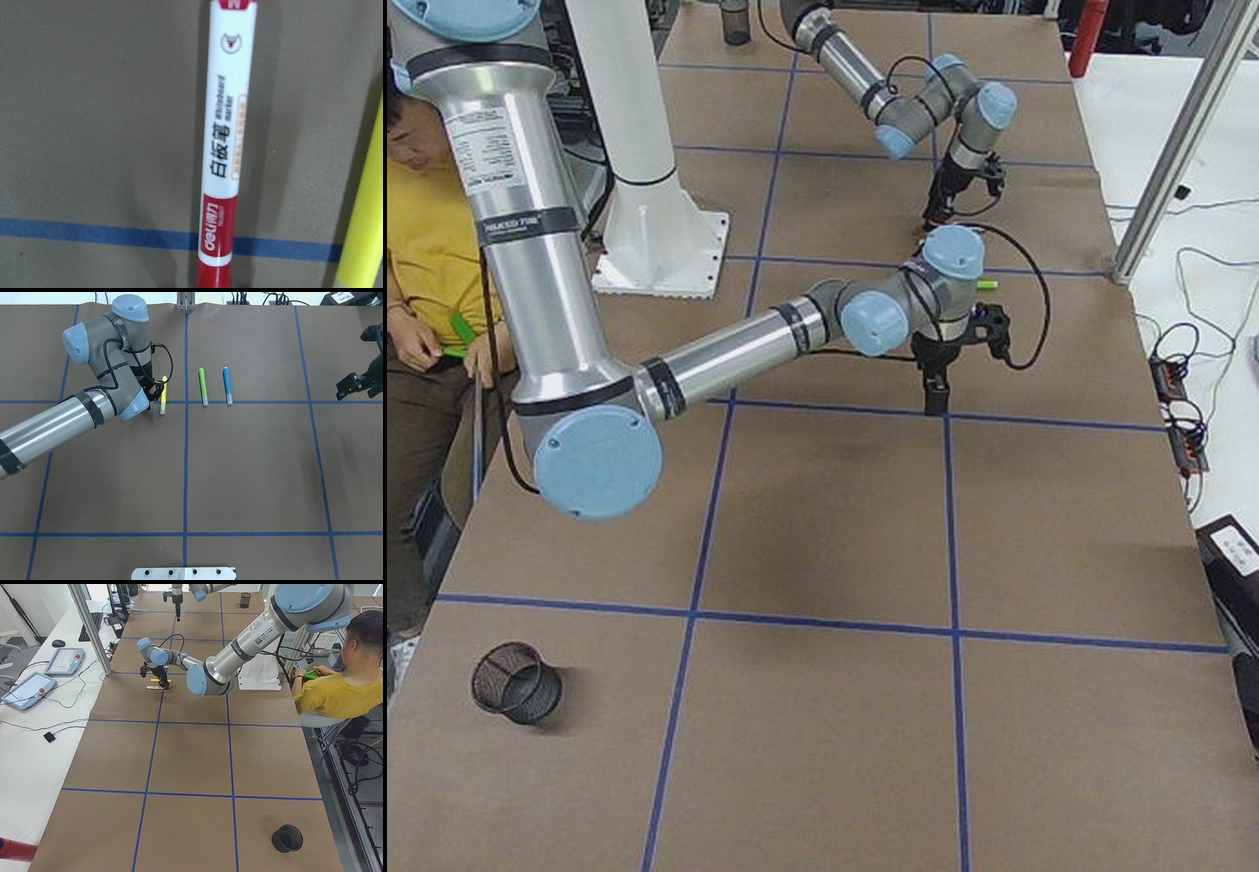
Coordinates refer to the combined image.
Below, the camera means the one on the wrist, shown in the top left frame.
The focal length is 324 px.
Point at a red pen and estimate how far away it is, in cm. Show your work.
Pixel: (225, 140)
Edges: (204, 135), (243, 137)
Size in the image = sqrt((243 - 204)**2 + (137 - 135)**2) = 39 px
True size ~ 1.5 cm
Depth = focal length * true size / size in the image = 324 * 1.5 / 39 = 12.5 cm
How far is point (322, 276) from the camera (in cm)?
15.5
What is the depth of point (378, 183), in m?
0.124
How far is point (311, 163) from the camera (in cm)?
13.6
